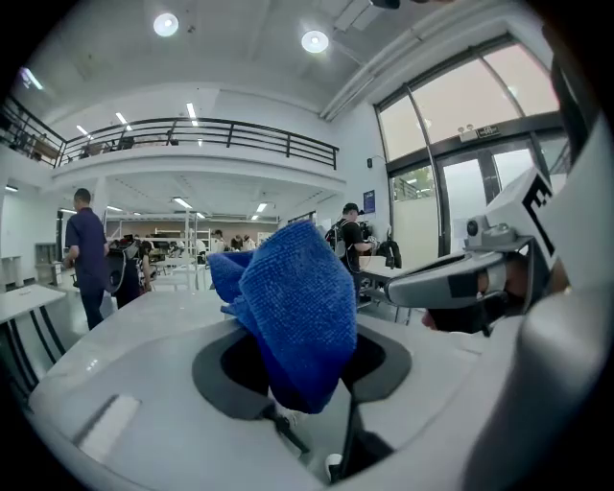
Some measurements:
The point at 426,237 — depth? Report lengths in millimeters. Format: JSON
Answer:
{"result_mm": 2021}
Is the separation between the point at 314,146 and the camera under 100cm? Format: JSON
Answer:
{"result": false}
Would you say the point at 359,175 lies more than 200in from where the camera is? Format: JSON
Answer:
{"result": false}
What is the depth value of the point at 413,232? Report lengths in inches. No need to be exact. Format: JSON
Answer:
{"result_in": 88}
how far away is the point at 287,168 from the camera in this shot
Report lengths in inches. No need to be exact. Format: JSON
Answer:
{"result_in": 109}
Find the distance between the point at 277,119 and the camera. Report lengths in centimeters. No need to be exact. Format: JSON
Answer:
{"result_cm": 283}
